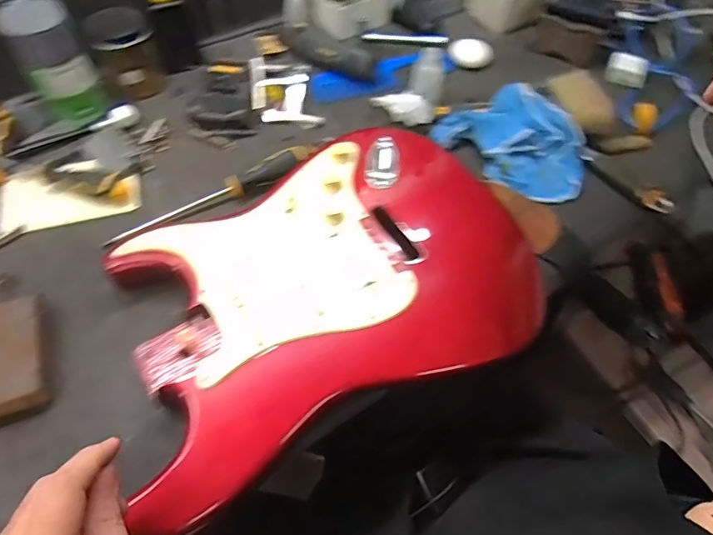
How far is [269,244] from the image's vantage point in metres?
0.472

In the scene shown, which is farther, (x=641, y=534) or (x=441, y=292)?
(x=441, y=292)

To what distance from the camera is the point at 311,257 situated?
466 mm

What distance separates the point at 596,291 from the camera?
91.8 centimetres

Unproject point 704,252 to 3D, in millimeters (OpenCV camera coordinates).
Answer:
(759, -34, 1001)

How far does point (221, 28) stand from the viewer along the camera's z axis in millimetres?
699

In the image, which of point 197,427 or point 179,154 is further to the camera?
point 179,154

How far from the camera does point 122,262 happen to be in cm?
45.8

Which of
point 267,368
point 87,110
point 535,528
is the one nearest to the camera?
point 535,528

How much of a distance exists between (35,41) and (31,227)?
8.17 inches

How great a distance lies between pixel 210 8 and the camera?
68.1 cm

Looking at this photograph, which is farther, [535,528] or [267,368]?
[267,368]

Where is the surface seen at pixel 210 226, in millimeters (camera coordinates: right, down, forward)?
(-149, -42, 480)

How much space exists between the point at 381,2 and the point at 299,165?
36.5 cm

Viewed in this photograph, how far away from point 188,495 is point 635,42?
0.897 metres

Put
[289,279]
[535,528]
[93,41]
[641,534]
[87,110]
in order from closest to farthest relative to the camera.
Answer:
[641,534] → [535,528] → [289,279] → [93,41] → [87,110]

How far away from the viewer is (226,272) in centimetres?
45.1

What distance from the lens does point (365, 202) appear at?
516 millimetres

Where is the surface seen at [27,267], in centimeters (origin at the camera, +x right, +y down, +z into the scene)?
(-34.7, -0.1, 50.3)

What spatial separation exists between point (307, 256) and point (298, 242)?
0.064ft

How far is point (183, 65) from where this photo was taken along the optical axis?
655 mm

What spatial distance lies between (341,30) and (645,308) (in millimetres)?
753

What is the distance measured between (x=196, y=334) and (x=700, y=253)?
1.074 meters
